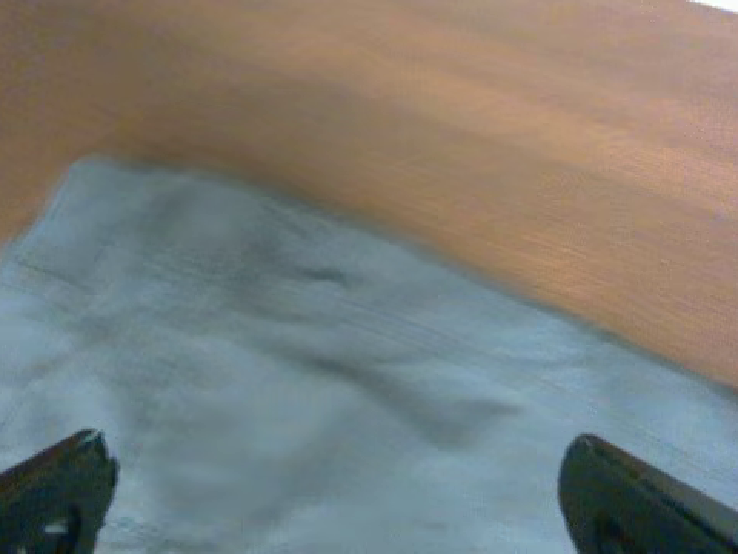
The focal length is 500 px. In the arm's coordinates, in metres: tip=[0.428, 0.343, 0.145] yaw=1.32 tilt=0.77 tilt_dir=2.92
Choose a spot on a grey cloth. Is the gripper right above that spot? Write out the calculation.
Grey cloth: at (342, 400)
Where the gripper would land: (346, 455)
Gap right in the picture ~ -0.002 m
Gap up in the picture ~ 0.025 m
Picture right, in the arm's axes = (cos(yaw), sin(yaw)) = (cos(1.32), sin(1.32)) = (0.248, 0.969)
Picture up, in the arm's axes = (-sin(yaw), cos(yaw)) = (-0.969, 0.248)
Move = gap right * picture right + gap up * picture up = -0.002 * (0.248, 0.969) + 0.025 * (-0.969, 0.248) = (-0.025, 0.004) m
Target = tip + move = (0.428, 0.343) + (-0.025, 0.004) = (0.403, 0.347) m
Length of the move = sqrt((-0.025)**2 + 0.004**2) = 0.025 m
Lined up (within 0.02 m)? 0.025 >= 0.02, so no
